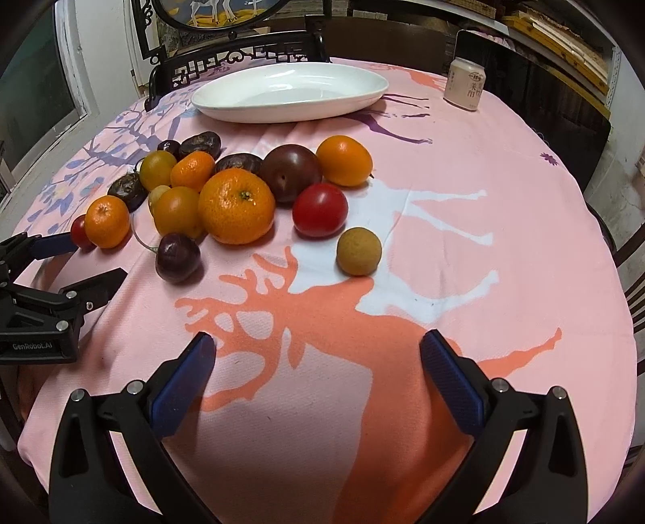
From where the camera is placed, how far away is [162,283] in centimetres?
12.8

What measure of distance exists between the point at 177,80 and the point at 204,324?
56.1 cm

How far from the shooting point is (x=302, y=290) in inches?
4.99

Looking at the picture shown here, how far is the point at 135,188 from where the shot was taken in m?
0.162

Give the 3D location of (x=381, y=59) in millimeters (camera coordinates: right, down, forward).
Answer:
(278, -909, 799)

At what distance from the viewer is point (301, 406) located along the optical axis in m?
0.093

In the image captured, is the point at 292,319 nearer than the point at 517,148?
Yes

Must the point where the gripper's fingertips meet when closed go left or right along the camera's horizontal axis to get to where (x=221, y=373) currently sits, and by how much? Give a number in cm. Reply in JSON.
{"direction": "left", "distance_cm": 4.6}

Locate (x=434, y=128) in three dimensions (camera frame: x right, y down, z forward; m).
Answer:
(0.135, -0.159, 0.238)

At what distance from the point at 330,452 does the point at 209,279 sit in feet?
0.354

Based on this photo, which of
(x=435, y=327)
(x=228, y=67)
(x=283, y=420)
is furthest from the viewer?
(x=228, y=67)

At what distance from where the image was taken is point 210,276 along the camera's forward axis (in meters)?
0.131

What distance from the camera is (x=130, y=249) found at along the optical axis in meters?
0.143

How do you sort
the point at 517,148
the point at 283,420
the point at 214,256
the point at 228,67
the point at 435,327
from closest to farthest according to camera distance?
1. the point at 283,420
2. the point at 435,327
3. the point at 214,256
4. the point at 517,148
5. the point at 228,67

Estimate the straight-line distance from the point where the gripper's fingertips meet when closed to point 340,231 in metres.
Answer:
0.060

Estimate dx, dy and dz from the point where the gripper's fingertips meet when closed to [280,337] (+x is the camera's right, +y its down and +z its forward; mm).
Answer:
(-19, -2, -18)

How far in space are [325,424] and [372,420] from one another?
0.020 metres

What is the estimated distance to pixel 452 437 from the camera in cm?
8.1

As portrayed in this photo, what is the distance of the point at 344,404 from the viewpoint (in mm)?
94

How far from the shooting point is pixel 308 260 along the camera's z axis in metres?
0.137

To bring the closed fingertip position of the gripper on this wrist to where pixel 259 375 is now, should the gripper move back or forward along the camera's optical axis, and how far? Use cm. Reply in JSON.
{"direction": "back", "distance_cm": 2.9}

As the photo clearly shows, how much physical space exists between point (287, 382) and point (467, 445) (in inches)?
3.64

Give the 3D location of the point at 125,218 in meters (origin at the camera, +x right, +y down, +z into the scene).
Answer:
(-0.143, -0.033, 0.140)

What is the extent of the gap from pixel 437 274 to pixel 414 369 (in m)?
0.057

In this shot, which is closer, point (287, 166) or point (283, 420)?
point (283, 420)

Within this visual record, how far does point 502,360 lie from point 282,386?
0.115m

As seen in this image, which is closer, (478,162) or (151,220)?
(151,220)
